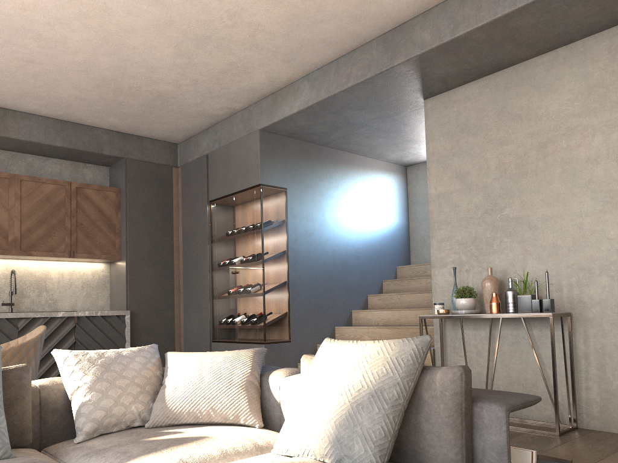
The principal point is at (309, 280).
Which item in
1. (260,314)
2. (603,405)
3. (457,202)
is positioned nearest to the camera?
(603,405)

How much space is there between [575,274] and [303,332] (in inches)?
109

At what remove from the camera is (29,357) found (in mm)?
3459

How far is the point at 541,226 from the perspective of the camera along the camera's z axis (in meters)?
3.99

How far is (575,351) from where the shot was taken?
3.79 m

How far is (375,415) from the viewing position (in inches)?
64.5

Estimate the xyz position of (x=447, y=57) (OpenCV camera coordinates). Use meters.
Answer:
(1.04, -1.68, 4.01)

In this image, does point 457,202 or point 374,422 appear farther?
point 457,202

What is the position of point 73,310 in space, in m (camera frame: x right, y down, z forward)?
(-2.76, 0.35, 6.25)

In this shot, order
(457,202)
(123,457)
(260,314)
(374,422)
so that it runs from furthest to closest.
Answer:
(260,314), (457,202), (123,457), (374,422)

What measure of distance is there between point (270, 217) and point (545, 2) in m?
3.05

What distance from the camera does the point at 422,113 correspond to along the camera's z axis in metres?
5.14

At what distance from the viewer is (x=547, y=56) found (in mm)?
3977

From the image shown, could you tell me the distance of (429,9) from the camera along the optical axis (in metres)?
3.89

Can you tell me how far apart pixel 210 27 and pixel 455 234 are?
8.42ft

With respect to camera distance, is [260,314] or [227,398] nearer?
[227,398]

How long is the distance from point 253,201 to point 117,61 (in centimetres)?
178

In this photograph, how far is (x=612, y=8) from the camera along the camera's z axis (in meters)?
3.41

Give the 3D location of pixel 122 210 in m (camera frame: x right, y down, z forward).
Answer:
(-2.21, -0.83, 6.30)

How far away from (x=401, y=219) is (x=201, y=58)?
3360mm

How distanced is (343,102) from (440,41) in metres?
1.19

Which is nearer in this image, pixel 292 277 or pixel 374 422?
pixel 374 422

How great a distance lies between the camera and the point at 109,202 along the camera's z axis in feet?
20.5
